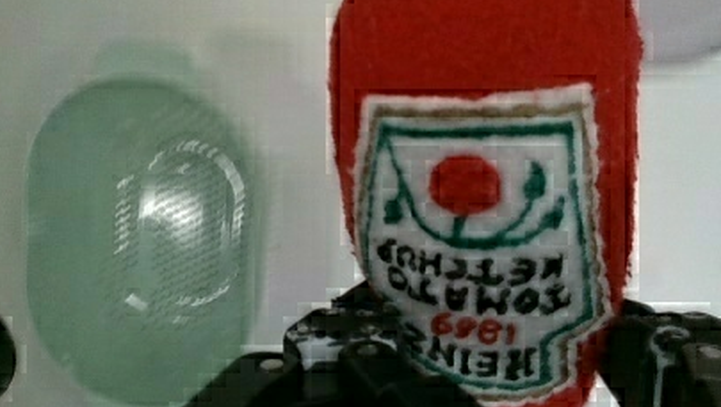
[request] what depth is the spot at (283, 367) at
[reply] 10.3 cm
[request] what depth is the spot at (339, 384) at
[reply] 10.8 cm
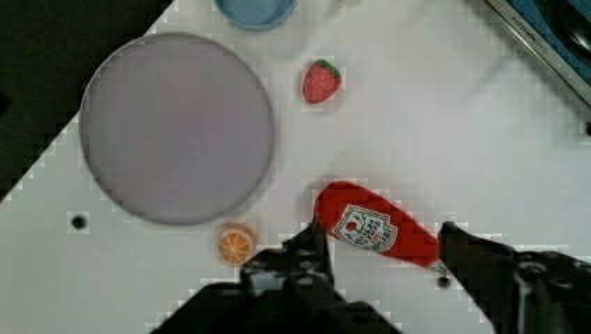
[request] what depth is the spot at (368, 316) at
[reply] 8.7 cm
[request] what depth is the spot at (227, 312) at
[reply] 9.7 cm
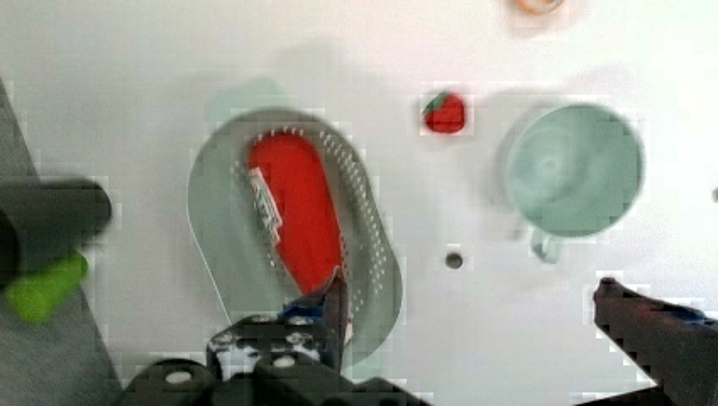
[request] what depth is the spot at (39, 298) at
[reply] 47.2 cm
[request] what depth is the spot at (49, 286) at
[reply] 48.4 cm
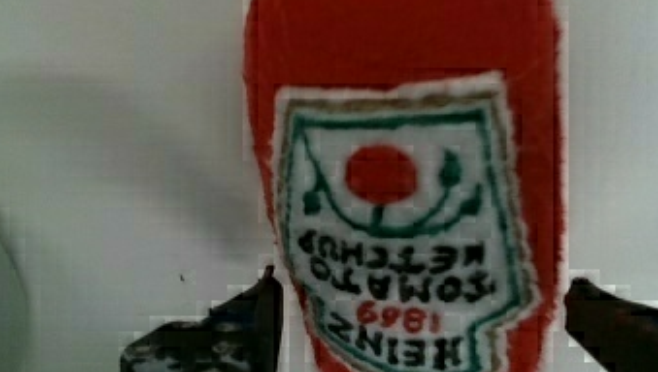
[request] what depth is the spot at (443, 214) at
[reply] 13.5 cm
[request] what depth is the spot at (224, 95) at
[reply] 19.2 cm
